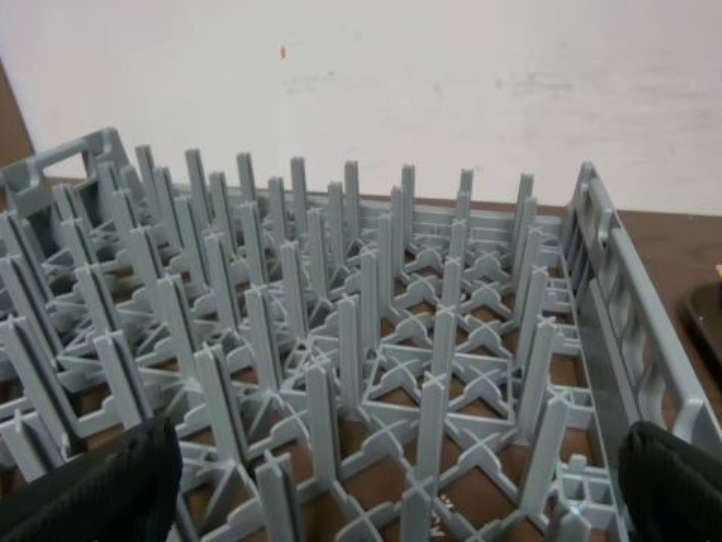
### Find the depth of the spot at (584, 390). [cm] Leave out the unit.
30.0

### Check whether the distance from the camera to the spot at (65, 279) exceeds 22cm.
yep

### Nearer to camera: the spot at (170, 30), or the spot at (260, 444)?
spot at (260, 444)

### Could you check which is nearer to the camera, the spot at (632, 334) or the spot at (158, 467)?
spot at (158, 467)

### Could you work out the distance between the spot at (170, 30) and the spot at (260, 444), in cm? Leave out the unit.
49.5

